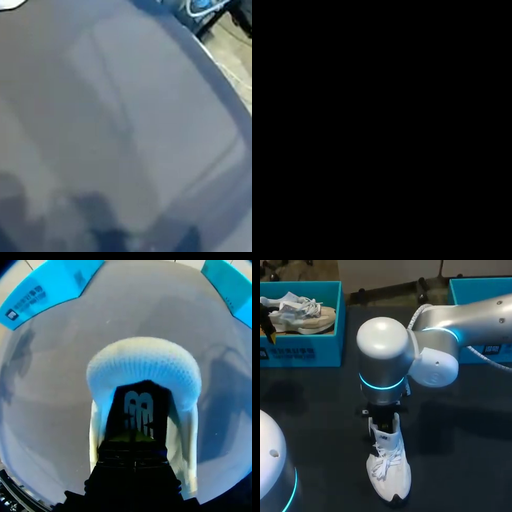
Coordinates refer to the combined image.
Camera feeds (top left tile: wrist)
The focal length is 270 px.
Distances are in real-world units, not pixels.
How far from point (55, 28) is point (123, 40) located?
115 mm

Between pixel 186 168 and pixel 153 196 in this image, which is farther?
pixel 186 168

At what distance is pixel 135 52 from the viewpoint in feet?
1.46

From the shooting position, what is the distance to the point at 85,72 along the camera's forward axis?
39.1cm

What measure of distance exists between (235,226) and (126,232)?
8.95 inches

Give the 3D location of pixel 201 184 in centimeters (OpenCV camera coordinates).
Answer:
(12.8, 8.8, 41.9)

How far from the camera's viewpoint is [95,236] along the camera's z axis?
1.055ft

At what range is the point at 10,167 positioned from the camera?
0.991 ft

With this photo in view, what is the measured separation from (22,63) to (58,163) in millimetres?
154

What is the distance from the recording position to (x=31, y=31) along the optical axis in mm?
379

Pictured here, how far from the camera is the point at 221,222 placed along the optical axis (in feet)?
1.38

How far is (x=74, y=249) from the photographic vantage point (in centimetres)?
30.5

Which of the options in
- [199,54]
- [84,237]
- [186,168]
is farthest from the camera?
[199,54]

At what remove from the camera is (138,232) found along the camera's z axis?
0.35m

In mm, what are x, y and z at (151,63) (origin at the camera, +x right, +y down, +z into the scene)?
(48, -106, 450)

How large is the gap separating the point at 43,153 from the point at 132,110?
0.492 feet

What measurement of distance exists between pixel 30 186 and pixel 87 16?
29.8cm

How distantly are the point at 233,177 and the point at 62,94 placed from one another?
0.33m

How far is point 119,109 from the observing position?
0.39 m

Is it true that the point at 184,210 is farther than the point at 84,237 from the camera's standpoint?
Yes

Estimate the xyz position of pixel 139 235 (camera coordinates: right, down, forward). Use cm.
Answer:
(2.7, 14.6, 34.9)

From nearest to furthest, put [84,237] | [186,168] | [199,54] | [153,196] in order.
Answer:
[84,237] → [153,196] → [186,168] → [199,54]
